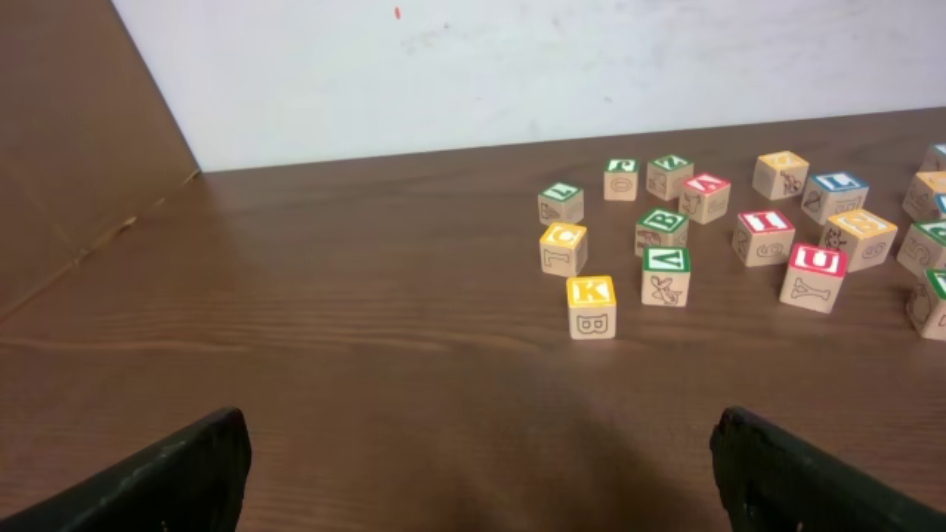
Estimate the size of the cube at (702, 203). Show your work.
Real size ≈ 4.3 cm
Endpoints: (698, 222), (711, 174)
Size in the image = √((711 - 698)² + (222 - 174)²) = 50 px
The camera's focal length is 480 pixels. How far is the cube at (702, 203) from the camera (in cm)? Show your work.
Distance from the camera = focal length · real size / size in the image = 480 · 4.3 / 50 = 41.3 cm
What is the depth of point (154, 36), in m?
0.594
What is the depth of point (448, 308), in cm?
37.1
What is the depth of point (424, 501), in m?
0.250
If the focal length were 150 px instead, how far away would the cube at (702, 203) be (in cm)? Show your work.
Distance from the camera = focal length · real size / size in the image = 150 · 4.3 / 50 = 12.9 cm
